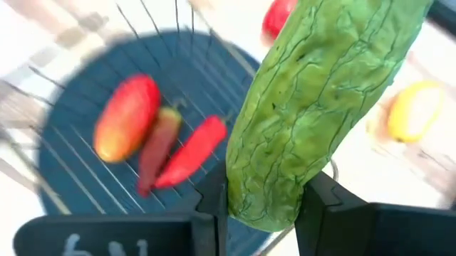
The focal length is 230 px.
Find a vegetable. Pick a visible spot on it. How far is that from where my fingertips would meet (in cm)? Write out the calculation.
Where the fingertips would meet: at (254, 168), depth: about 10.9 cm
Vegetable: at (313, 107), depth: about 6.8 cm
Forward = object depth - fingertip depth = 6.8 - 10.9 = -4.1 cm
Right of the fingertips: about 1.4 cm
Down from the fingertips: about -2.5 cm
Straight-line distance = sqrt(forward^2 + right^2 + down^2) = sqrt((-4.1)^2 + 1.4^2 + (-2.5)^2) = 5.0 cm
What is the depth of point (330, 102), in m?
0.067
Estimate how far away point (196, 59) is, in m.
0.365
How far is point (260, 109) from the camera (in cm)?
7.4
